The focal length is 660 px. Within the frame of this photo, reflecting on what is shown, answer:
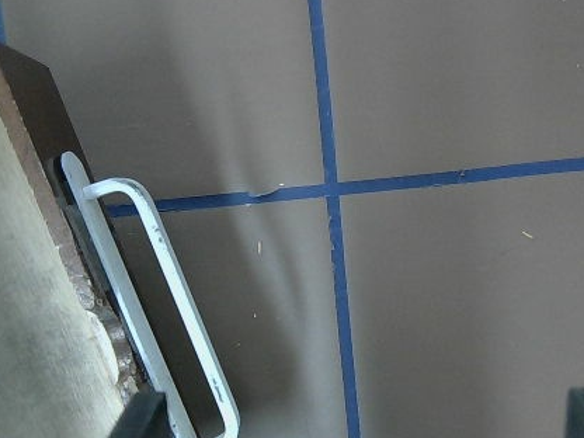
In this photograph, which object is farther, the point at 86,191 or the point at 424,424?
the point at 424,424

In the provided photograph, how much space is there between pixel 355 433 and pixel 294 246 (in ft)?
0.513

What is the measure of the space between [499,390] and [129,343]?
302mm

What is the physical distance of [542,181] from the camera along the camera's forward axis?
488 mm

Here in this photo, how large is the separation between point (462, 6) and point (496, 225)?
163 mm

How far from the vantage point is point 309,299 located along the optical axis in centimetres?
50.5

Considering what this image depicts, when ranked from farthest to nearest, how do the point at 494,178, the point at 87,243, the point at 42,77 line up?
the point at 494,178
the point at 42,77
the point at 87,243

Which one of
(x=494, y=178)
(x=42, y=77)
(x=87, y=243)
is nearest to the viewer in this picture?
(x=87, y=243)

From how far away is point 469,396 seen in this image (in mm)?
504

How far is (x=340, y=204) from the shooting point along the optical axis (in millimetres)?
498

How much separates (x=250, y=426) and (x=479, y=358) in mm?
187

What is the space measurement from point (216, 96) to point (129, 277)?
16.6 cm

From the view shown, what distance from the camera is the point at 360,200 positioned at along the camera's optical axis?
19.56 inches

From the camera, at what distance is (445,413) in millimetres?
507

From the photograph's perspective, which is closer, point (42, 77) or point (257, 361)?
point (42, 77)

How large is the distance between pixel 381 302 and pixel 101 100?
0.260 metres

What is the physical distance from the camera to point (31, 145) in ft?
1.055

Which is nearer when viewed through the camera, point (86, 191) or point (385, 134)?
point (86, 191)

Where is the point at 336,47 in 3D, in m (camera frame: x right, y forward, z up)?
(0.033, 0.489, 0.126)

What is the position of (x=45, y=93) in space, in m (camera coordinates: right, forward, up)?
(-0.136, 0.373, 0.069)

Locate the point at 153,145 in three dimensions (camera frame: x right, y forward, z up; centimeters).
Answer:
(-10.4, 50.2, 5.5)

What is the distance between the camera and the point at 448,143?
490 mm

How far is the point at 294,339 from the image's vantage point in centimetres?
50.8
